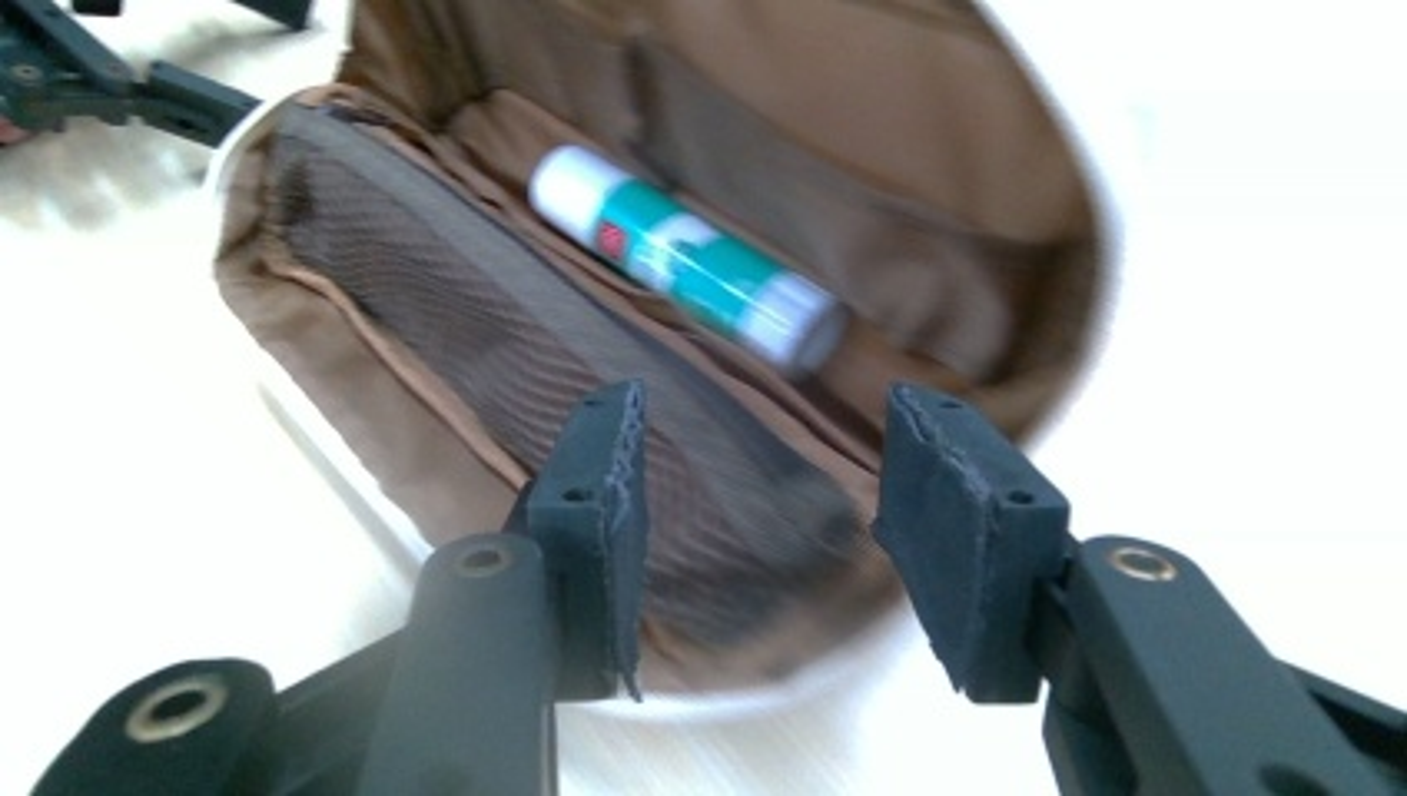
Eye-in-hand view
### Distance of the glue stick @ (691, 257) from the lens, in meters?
0.188 m

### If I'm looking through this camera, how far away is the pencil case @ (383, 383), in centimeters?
19.0 cm

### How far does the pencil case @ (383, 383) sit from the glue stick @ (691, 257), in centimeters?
8.8 cm

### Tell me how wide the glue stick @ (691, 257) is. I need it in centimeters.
2.3 cm

